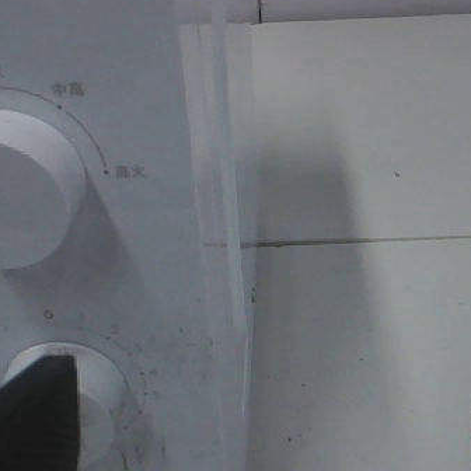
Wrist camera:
Is the round button @ <3, 181> still farther away than 4.3 cm along the line the tool tip is pointing? (Y/N)

Y

Which way should the end effector shift to line up with the round button @ <3, 181>, left or right?

left

